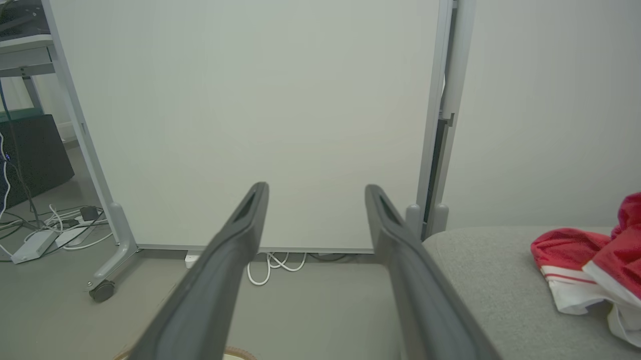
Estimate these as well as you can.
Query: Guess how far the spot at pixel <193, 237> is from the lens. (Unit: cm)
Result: 82.7 centimeters
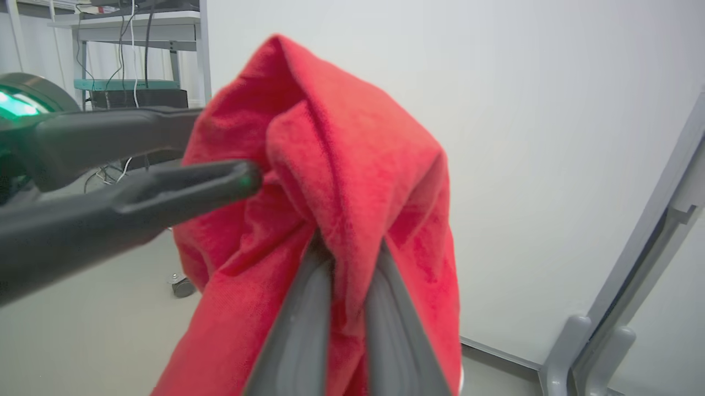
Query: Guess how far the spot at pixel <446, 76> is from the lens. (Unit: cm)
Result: 48.6 centimeters
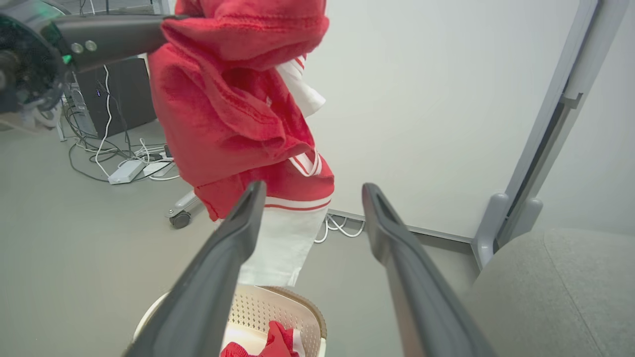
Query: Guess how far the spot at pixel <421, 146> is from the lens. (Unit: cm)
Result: 62.7 centimeters
